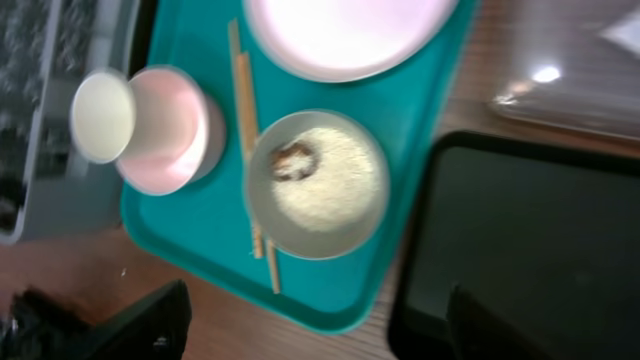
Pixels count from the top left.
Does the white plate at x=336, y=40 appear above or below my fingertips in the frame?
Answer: Above
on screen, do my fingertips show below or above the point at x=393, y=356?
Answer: Above
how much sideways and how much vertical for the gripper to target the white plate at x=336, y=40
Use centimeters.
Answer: Right: 1.5 cm, then up: 6.3 cm
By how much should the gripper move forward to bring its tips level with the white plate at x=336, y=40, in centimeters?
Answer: 24.0 cm
